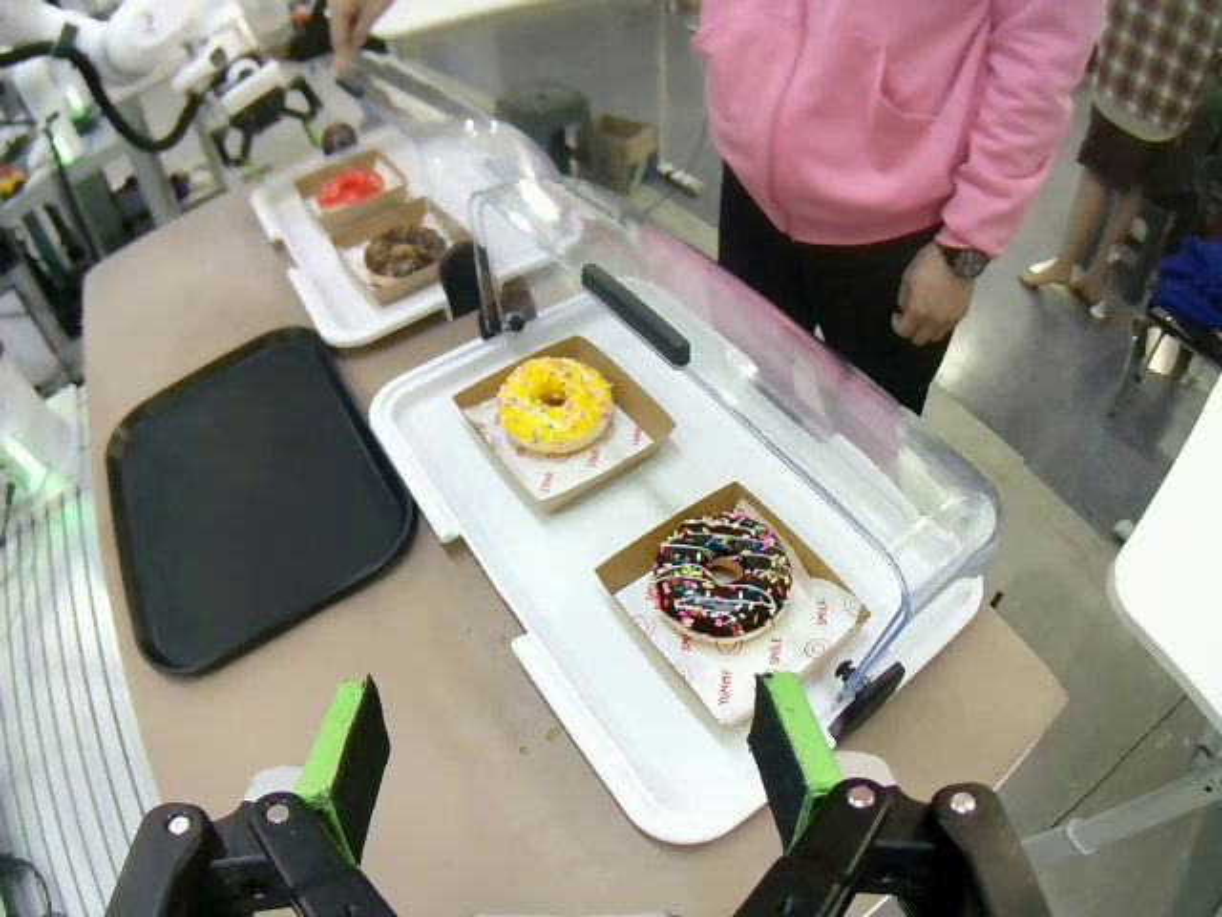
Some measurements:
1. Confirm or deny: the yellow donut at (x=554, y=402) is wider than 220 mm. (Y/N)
N
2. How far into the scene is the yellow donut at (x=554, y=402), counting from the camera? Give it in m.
around 0.554 m
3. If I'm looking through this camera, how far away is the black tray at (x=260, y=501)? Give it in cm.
around 54.4 cm
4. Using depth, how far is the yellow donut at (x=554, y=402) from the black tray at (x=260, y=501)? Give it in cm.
around 27.0 cm
